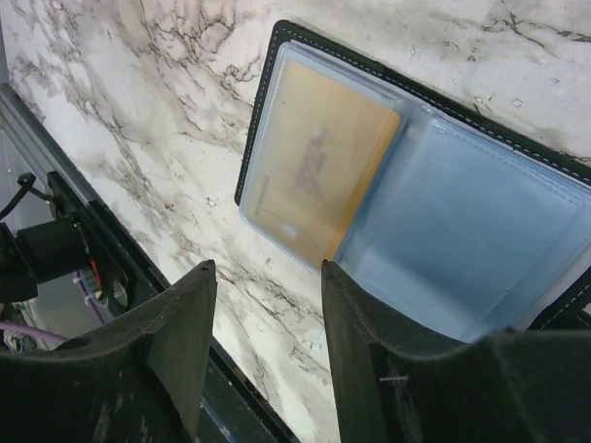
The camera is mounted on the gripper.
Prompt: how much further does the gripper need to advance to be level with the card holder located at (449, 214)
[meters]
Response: 0.010 meters.

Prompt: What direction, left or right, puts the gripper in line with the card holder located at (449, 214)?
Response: Right.

